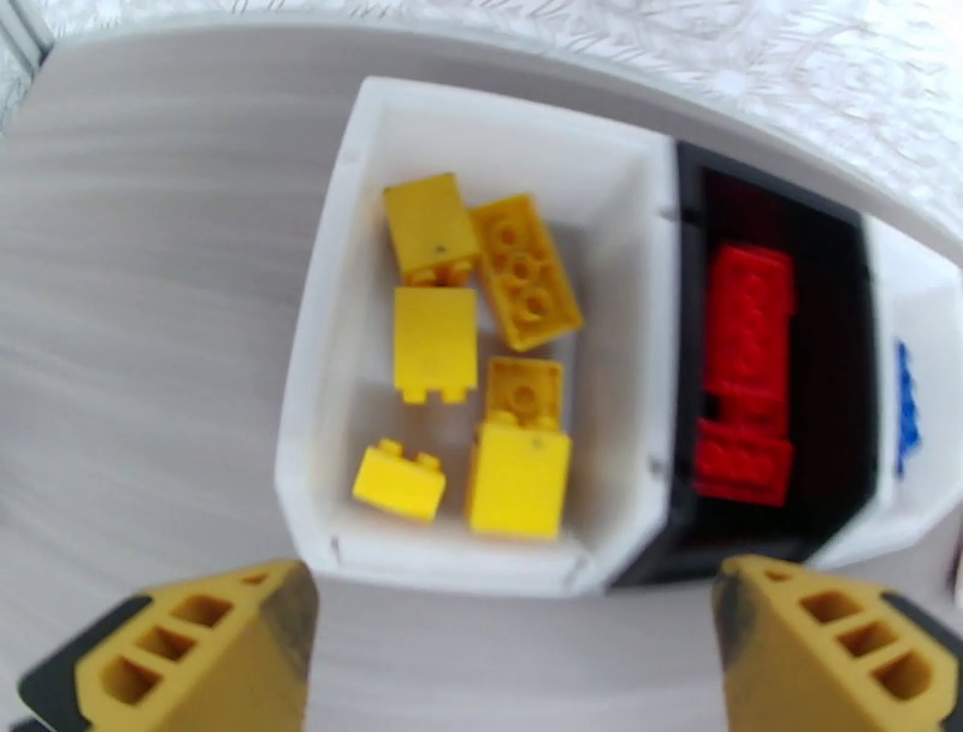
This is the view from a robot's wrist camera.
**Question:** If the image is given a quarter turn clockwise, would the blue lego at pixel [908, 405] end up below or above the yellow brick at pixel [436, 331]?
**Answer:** below

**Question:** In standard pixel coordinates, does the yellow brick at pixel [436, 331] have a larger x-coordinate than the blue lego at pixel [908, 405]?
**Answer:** no

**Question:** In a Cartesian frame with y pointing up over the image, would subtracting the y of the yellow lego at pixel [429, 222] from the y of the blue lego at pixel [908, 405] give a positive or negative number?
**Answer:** negative

